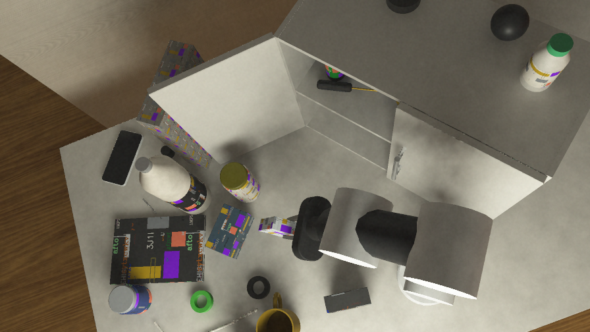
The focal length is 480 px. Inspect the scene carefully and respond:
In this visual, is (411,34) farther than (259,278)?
No

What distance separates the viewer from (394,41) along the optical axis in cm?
80.8

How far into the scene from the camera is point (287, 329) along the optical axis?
1.117 metres

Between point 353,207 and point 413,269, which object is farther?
point 353,207

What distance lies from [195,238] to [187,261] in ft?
0.195

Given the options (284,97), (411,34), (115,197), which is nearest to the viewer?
(411,34)

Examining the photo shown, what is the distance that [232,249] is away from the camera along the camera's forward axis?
1.130 meters

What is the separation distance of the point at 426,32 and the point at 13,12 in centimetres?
97.8

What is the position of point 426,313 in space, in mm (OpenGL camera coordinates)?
(300, -336, -1087)

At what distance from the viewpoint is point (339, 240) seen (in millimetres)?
738

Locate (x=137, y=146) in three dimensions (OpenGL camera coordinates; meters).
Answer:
(-0.432, 0.053, -1.306)

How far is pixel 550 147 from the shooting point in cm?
72.0

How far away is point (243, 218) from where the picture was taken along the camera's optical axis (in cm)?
113.5

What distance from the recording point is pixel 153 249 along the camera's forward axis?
1.211m

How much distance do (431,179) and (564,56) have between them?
1.268 ft

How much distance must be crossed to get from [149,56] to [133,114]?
33.8cm

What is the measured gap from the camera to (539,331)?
1.682 metres
